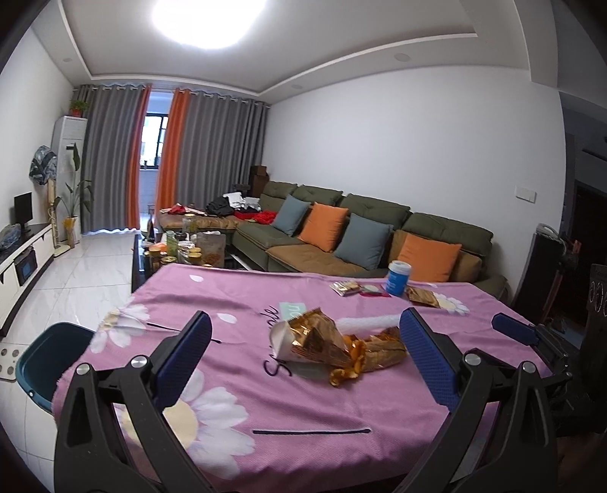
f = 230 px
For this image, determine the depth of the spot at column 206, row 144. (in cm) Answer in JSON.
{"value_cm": 329.1}
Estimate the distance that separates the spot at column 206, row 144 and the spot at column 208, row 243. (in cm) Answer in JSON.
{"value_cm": 286.7}
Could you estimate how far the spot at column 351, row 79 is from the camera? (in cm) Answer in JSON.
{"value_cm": 229.4}
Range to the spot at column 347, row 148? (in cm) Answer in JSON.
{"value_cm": 243.6}
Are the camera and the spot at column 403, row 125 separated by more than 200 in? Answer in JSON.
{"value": false}
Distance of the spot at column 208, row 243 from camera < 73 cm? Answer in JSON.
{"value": false}
